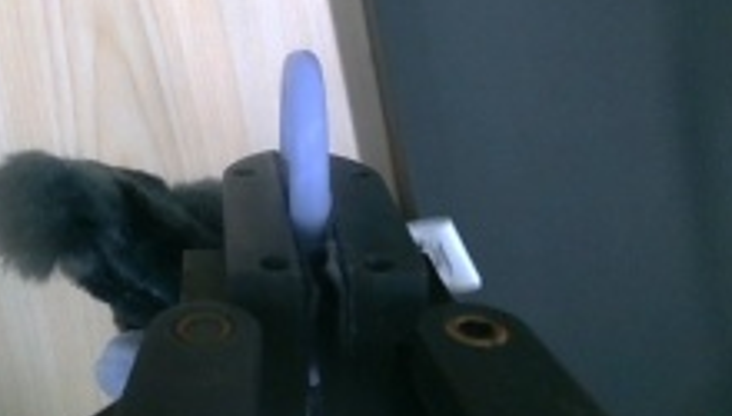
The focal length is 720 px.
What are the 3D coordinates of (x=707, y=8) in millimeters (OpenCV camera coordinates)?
(96, -58, 227)

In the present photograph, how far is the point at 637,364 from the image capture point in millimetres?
242

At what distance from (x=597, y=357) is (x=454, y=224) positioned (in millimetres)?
62

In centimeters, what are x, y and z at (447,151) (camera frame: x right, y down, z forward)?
(2.3, -1.7, 22.3)

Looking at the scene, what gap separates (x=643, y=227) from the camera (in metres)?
0.236

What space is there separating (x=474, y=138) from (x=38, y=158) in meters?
0.130

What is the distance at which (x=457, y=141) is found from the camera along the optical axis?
8.76 inches

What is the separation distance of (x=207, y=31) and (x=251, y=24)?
1.3cm

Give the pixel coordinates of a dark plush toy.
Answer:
[78,227]

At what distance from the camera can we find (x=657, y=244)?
237 mm

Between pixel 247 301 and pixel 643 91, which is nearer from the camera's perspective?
pixel 247 301

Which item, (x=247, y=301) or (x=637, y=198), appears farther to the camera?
(x=637, y=198)

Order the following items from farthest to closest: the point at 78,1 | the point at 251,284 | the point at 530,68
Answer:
the point at 530,68
the point at 78,1
the point at 251,284

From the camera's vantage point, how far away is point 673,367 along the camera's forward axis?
0.801 ft

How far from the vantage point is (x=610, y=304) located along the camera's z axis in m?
0.238

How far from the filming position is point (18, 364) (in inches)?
8.45

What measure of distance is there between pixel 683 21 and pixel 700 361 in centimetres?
10.3

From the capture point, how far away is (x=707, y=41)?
0.228 metres
